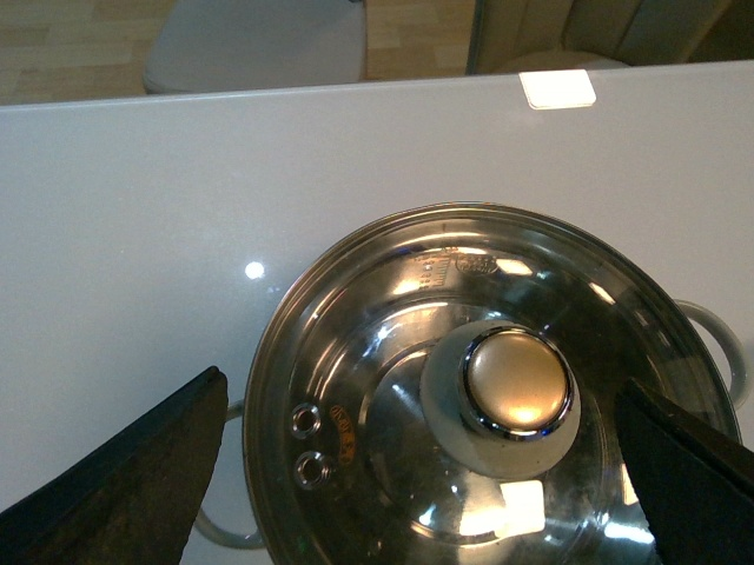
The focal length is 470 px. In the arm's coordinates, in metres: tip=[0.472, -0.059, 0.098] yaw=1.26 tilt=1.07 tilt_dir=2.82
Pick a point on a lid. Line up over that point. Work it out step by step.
Lid: pixel (443, 364)
Spot straight below the gripper: (375, 517)
Error right in the picture ≈ 0.023 m
Error up in the picture ≈ 0.043 m
Picture right, in the arm's axes = (cos(yaw), sin(yaw)) = (cos(1.26), sin(1.26)) = (0.306, 0.952)
Picture up, in the arm's axes = (-sin(yaw), cos(yaw)) = (-0.952, 0.306)
Move = error right * picture right + error up * picture up = 0.023 * (0.306, 0.952) + 0.043 * (-0.952, 0.306) = (-0.034, 0.035) m
Goal = tip + move = (0.472, -0.059) + (-0.034, 0.035) = (0.438, -0.024) m
Distance to move = sqrt((-0.034)^2 + 0.035^2) = 0.049 m
Already lined up (within 0.02 m)? 0.049 >= 0.02, so no
